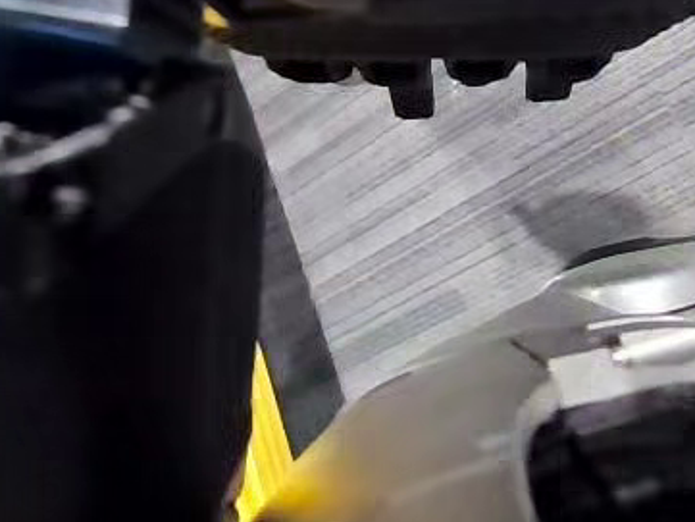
<question>What distance is the spot at (99,176) from the camera at?
a. 41 mm
b. 73 mm
c. 24 mm
d. 13 mm</question>
<answer>a. 41 mm</answer>
<question>The spot at (387,397) or the spot at (420,442): which one is farther away from the camera?
a. the spot at (420,442)
b. the spot at (387,397)</question>
<answer>b. the spot at (387,397)</answer>
<question>Along the viewing direction, how far away is the spot at (549,12)?
a. 34 mm
b. 108 mm
c. 61 mm</question>
<answer>c. 61 mm</answer>
<question>farther from camera: the spot at (597,353) than the spot at (299,0)?
a. No
b. Yes</question>
<answer>b. Yes</answer>
<question>How far is the spot at (285,351) from where the picture was taken?
a. 770 mm
b. 354 mm
c. 162 mm
d. 1678 mm</question>
<answer>a. 770 mm</answer>
